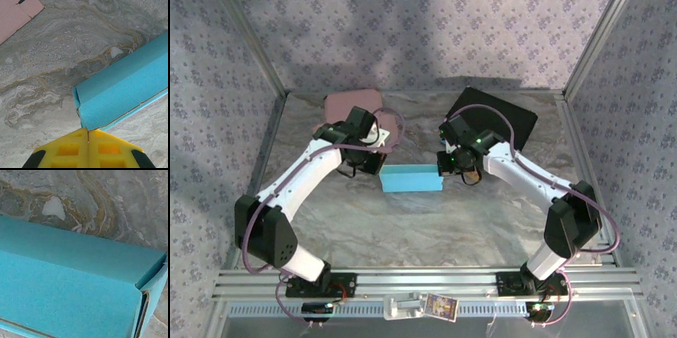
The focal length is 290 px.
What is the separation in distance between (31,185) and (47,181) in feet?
0.052

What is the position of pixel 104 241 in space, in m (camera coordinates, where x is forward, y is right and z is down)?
(0.213, 0.015, -0.009)

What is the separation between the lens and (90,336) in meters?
0.092

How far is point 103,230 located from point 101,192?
0.103 feet

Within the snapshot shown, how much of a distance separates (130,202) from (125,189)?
0.037ft

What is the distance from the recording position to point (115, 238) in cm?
23.3

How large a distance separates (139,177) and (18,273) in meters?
0.146

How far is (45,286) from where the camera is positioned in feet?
0.344

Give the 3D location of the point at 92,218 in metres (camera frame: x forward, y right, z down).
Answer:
(0.239, 0.008, -0.029)

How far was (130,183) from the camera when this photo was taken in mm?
225

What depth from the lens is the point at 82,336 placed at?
3.67 inches

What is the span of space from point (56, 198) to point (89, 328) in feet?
0.567

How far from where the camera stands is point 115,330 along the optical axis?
3.57 inches

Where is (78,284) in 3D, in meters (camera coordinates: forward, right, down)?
(0.102, -0.002, 0.010)

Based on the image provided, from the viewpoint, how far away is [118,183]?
229 mm

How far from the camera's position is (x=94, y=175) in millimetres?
235

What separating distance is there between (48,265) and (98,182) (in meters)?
0.143

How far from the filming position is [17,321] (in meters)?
0.103
